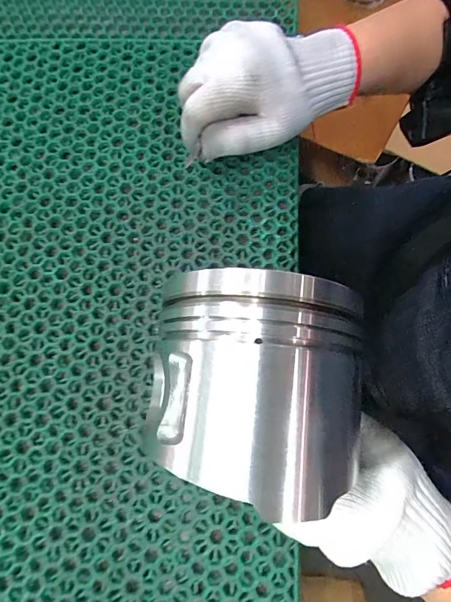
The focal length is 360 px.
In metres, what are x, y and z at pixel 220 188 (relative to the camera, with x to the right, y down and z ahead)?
(0.000, -0.088, 0.295)

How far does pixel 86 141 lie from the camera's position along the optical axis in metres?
0.317

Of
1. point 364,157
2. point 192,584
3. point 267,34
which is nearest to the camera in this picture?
point 192,584

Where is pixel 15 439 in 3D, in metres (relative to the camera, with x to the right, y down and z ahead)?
(-0.140, 0.097, 0.266)

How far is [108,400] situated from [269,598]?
16.7 centimetres

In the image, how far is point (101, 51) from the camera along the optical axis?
336 millimetres

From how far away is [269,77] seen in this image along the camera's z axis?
0.242 metres

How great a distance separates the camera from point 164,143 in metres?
0.309

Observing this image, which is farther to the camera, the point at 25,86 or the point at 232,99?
the point at 25,86

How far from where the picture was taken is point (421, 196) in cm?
42.0

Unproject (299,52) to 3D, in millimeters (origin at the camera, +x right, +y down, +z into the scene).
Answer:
(55, -172, 254)

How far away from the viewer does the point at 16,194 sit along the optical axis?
0.312 meters

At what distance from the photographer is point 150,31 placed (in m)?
0.340

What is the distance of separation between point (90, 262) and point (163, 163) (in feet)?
0.320

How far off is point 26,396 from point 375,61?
0.358 m

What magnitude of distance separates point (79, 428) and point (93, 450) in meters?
0.018

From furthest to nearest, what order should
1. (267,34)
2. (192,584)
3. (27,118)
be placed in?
(27,118) → (267,34) → (192,584)

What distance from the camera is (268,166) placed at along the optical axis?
294 mm

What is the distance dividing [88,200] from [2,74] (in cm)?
14.3

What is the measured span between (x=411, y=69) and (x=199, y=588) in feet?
1.330

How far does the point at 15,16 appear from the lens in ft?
1.181

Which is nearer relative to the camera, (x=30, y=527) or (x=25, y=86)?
(x=30, y=527)

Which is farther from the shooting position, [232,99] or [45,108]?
[45,108]
